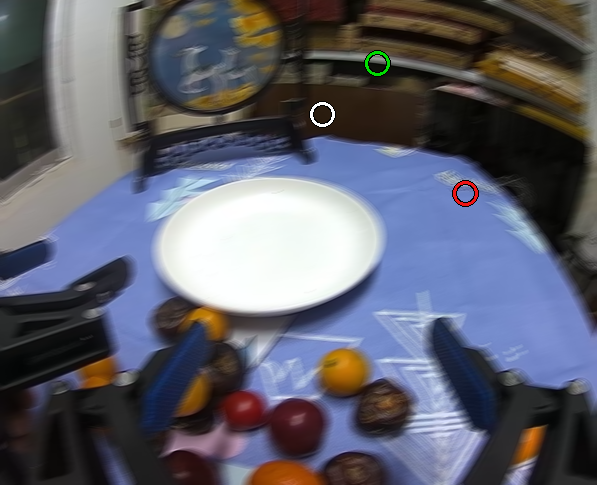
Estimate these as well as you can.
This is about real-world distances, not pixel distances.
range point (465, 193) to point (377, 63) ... 99.2 centimetres
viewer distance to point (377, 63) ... 106.1 centimetres
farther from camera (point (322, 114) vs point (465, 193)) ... point (322, 114)
